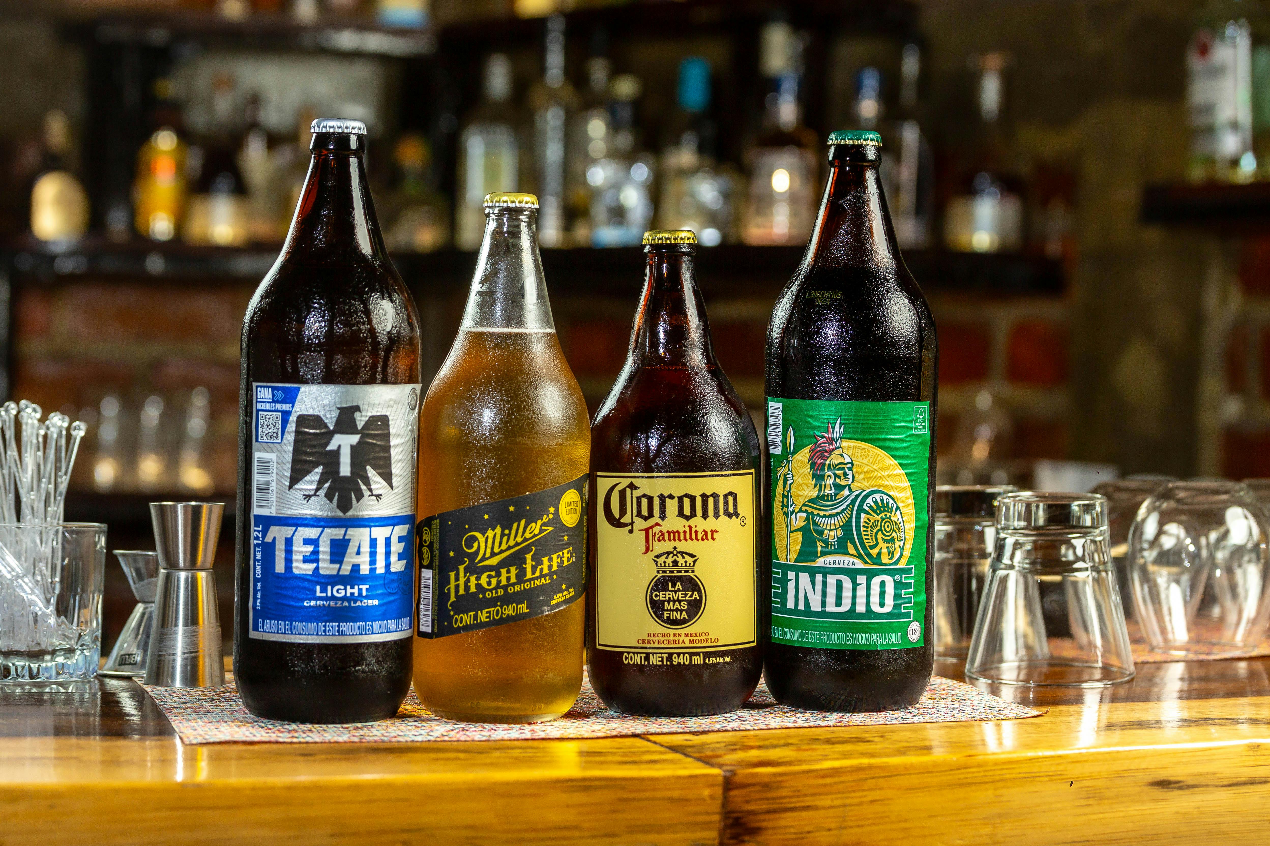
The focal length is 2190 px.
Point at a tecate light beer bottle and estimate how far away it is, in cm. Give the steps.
Position in the image: (325, 461)
Edges: (320, 719), (335, 121)
Size in the image = √((335 - 320)² + (719 - 121)²) = 598 px
Actual size ≈ 33.1 cm
Depth = focal length · actual size / size in the image = 2190 · 33.1 / 598 = 121.2 cm
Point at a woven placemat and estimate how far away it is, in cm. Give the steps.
Position in the image: (580, 721)
Edges: (174, 727), (1038, 714)
Size in the image = √((1038 - 174)² + (727 - 714)²) = 864 px
Actual size ≈ 48.8 cm
Depth = focal length · actual size / size in the image = 2190 · 48.8 / 864 = 123.7 cm
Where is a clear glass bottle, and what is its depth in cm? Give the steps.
Position in the image: (502, 498)
Edges: (498, 719), (510, 194)
Size in the image = √((510 - 498)² + (719 - 194)²) = 525 px
Actual size ≈ 29.6 cm
Depth = focal length · actual size / size in the image = 2190 · 29.6 / 525 = 123.5 cm
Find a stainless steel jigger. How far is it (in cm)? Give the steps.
Position in the image: (186, 598)
Edges: (186, 686), (187, 502)
Size in the image = √((187 - 186)² + (686 - 502)²) = 184 px
Actual size ≈ 11.2 cm
Depth = focal length · actual size / size in the image = 2190 · 11.2 / 184 = 133.3 cm
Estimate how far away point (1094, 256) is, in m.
2.624
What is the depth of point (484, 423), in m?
1.228
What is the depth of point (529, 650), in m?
1.228
